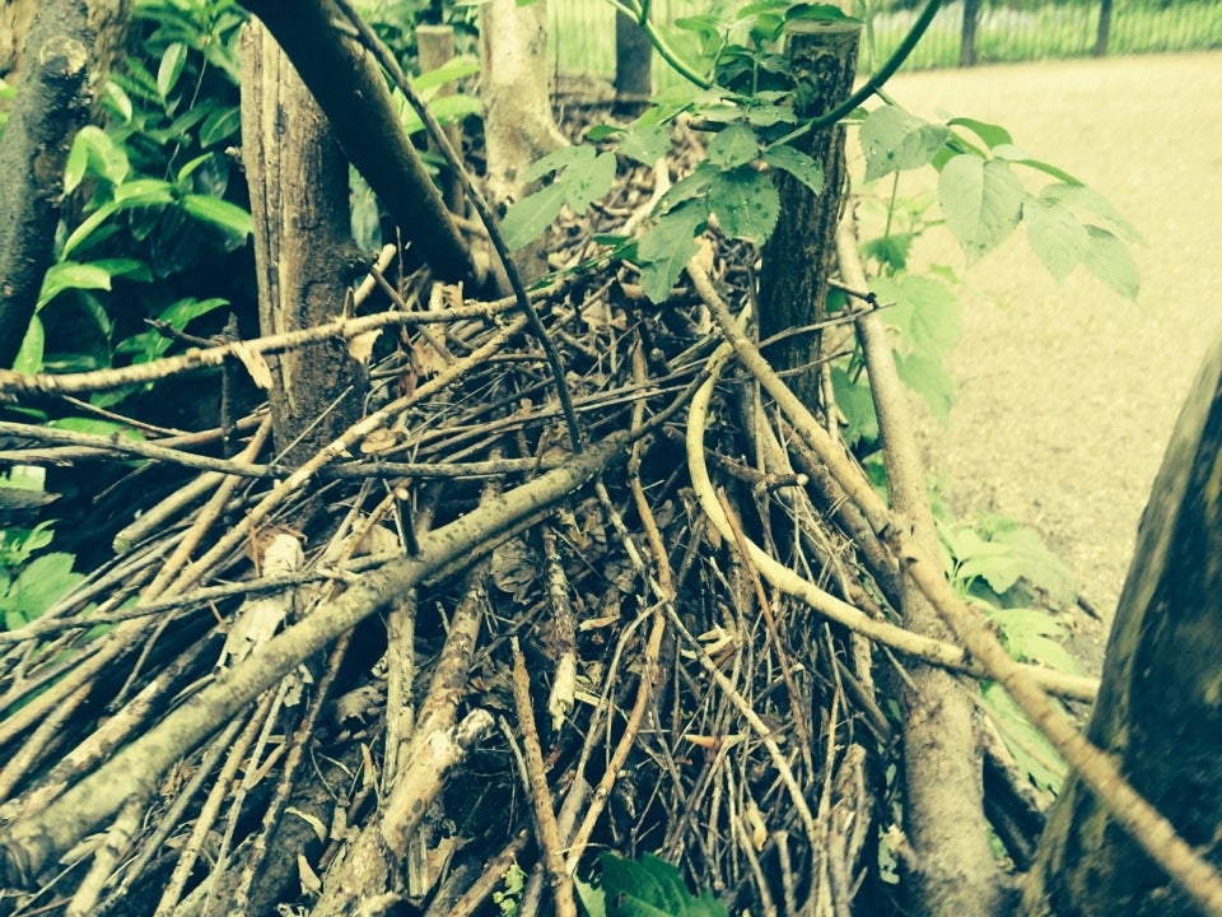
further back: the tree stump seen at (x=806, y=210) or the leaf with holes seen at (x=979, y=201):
The tree stump
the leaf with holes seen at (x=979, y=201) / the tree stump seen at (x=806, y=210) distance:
27.2 cm
